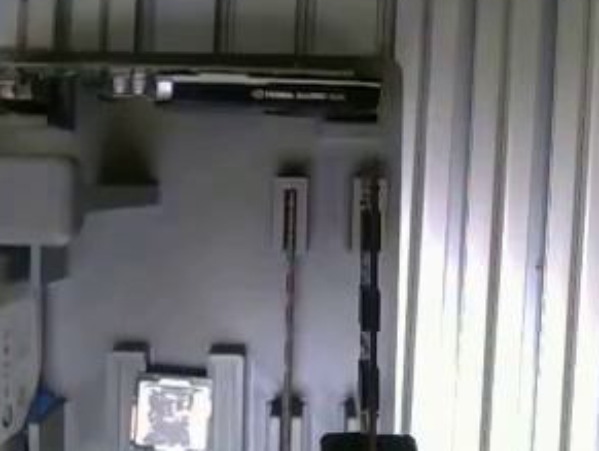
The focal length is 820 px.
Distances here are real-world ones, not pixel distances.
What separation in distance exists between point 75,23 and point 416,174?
0.592ft

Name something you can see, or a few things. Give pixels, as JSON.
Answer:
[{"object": "ram", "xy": [367, 303]}]

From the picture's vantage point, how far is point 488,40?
38.9 centimetres

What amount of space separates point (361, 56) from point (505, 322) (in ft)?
0.483

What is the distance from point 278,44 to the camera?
1.284 ft

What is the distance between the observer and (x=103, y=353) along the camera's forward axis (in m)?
0.396

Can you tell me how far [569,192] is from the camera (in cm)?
39.4

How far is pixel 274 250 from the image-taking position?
39.2 centimetres

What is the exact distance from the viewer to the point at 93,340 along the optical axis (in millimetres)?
395

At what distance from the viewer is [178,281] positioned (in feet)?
1.290

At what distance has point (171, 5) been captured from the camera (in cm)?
39.1

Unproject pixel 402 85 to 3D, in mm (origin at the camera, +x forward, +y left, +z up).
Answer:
(389, -49, 67)

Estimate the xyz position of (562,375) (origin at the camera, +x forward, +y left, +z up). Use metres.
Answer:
(0.401, -0.130, -0.074)

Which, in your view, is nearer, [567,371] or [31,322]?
[31,322]

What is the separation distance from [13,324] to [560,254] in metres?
0.257

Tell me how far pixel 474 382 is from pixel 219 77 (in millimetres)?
198
